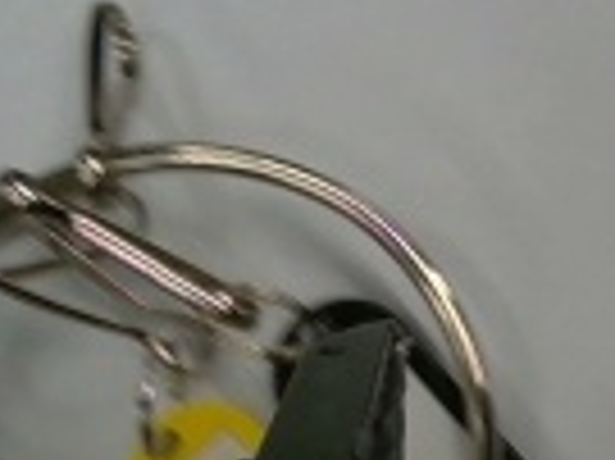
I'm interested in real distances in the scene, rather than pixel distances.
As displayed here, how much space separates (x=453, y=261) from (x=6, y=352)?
0.068m

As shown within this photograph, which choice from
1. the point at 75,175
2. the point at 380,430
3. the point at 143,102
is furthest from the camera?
the point at 143,102

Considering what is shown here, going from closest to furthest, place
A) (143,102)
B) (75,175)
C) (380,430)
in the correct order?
(380,430), (75,175), (143,102)

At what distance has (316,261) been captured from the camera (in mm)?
154

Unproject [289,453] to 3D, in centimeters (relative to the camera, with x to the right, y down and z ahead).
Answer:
(-0.1, 1.7, 7.7)

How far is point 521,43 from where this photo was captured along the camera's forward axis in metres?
0.163

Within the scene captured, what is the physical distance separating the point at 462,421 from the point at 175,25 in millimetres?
80

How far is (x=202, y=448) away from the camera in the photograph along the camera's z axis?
0.143m

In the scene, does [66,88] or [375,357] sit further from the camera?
[66,88]

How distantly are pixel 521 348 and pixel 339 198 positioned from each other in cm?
3.6

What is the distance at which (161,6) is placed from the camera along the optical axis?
172 mm

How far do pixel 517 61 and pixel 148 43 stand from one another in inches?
2.34

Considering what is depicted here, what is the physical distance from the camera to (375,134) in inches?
6.32

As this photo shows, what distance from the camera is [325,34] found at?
0.549 ft

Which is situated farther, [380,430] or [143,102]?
[143,102]

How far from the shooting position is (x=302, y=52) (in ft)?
0.547

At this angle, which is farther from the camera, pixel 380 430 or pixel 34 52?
pixel 34 52

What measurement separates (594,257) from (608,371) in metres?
0.018

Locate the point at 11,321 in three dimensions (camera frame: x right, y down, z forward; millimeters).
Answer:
(-43, 14, 156)

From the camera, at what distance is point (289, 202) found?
0.158 m

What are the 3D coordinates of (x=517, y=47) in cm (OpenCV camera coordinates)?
(3.5, -3.0, 16.3)

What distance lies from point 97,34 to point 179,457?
0.065m

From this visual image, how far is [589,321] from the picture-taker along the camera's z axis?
146mm
